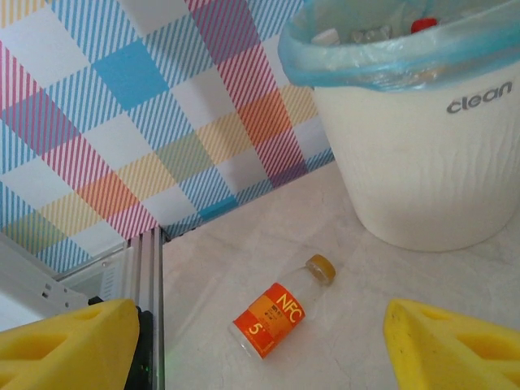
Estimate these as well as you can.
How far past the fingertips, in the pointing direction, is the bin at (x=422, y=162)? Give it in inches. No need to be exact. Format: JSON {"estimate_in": 9}
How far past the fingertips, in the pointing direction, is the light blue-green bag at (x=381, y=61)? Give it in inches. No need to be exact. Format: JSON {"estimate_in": 8}
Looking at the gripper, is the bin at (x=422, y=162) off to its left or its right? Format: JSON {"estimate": "right"}
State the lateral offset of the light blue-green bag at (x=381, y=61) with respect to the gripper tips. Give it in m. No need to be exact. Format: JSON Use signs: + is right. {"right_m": 0.10}
